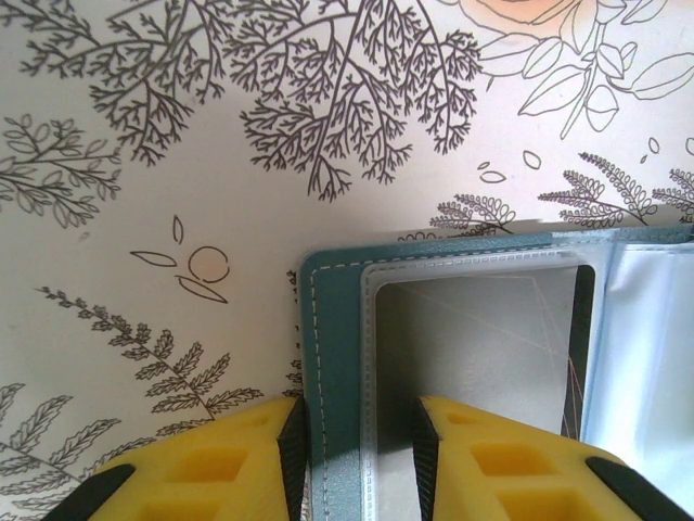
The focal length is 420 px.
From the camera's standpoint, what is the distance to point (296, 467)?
0.278ft

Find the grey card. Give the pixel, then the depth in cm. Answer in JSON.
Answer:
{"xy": [477, 338], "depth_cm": 9.9}

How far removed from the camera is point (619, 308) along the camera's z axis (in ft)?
0.350

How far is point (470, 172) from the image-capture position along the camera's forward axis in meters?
0.090

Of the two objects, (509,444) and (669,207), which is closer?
(509,444)

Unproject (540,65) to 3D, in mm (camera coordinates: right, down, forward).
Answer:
(40, -41, 88)

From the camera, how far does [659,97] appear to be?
0.099 m

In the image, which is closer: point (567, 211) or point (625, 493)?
point (625, 493)

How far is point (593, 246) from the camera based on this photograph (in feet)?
0.329

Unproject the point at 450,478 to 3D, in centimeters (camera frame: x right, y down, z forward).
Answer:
(1.5, 3.2, 6.2)

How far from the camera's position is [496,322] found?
0.326 ft

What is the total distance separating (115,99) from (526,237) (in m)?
0.086

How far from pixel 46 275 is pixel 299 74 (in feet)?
0.187

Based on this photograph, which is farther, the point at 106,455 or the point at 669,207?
the point at 669,207

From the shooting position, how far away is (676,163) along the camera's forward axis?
4.13 inches

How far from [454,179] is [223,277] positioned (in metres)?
0.052

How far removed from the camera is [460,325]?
0.319 ft

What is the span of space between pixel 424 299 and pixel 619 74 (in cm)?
6.7
